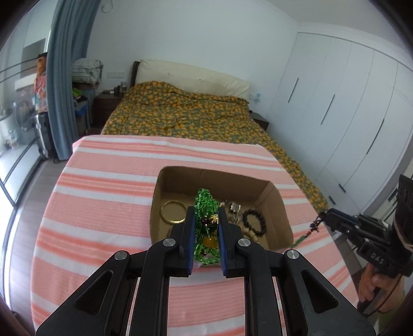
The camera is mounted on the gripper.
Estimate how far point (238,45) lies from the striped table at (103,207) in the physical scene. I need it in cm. 260
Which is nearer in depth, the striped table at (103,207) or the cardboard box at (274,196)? striped table
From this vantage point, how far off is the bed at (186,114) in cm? 168
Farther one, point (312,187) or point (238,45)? point (238,45)
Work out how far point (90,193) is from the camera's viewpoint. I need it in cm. 33
